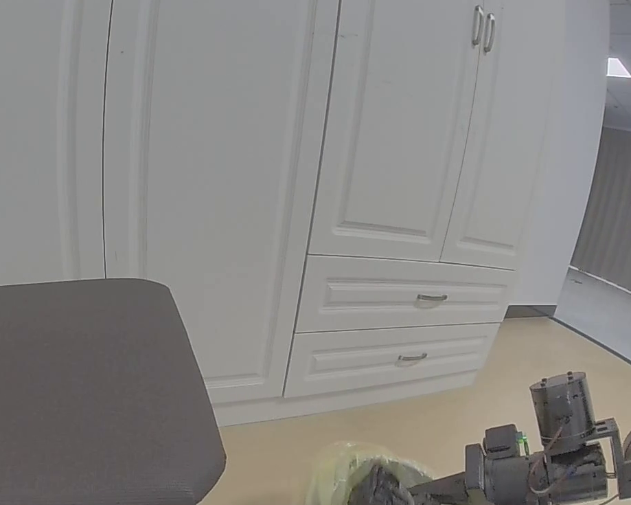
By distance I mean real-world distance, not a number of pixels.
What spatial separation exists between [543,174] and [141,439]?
1294mm

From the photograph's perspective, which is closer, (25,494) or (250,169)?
(25,494)

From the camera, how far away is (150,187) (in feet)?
1.908

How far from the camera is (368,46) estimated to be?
0.708 meters

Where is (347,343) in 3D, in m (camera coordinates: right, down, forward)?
(0.083, 0.223, 0.881)

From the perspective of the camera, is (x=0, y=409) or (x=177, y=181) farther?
(x=177, y=181)

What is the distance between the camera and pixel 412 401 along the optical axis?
3.523 feet

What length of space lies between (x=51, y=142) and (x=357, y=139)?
0.566 metres

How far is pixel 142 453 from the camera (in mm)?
169

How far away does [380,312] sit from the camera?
2.960ft

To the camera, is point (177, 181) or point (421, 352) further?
point (421, 352)

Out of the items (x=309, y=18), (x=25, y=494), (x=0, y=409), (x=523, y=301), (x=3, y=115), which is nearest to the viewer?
(x=25, y=494)

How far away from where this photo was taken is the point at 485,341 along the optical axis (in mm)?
1180

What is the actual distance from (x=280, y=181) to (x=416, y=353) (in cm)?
64.5

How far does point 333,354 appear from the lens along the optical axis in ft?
2.852

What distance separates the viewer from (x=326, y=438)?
83.4 cm

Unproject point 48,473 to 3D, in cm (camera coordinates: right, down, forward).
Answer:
(-14.6, 11.7, 13.5)

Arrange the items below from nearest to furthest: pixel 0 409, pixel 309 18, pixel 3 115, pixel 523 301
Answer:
pixel 0 409 → pixel 3 115 → pixel 309 18 → pixel 523 301

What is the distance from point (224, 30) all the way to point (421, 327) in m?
0.848

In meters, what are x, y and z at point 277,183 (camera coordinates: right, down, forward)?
(-0.070, -0.133, 0.693)

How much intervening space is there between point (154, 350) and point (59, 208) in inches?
15.82

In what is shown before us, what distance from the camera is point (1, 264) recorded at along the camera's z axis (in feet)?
1.554

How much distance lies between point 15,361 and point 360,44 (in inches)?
30.49
